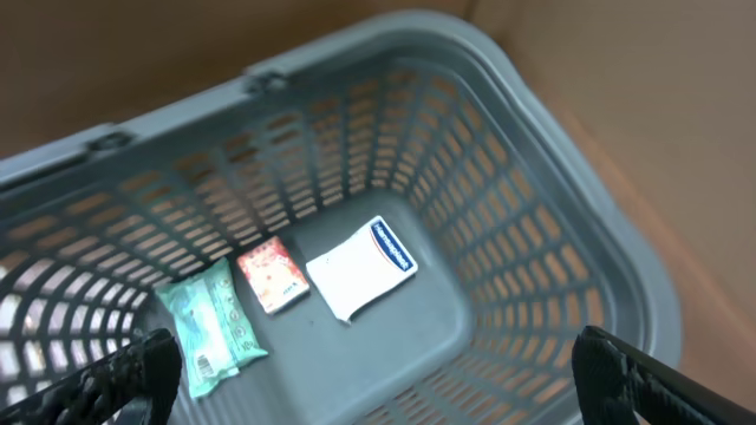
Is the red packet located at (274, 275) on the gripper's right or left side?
left
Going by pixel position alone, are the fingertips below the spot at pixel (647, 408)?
no
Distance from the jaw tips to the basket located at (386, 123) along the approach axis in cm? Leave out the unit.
29.7
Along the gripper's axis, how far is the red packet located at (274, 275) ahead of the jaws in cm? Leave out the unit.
28.2
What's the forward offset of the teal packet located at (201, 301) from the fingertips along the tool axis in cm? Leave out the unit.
25.5
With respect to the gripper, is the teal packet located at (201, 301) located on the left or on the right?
left
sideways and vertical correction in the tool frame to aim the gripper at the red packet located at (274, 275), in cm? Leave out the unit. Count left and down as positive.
11.7, 17.8
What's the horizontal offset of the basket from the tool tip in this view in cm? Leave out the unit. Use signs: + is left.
-0.7
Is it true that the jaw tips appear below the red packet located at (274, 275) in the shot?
yes
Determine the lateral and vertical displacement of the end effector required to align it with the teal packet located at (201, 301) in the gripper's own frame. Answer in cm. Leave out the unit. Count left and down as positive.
19.1, 19.3
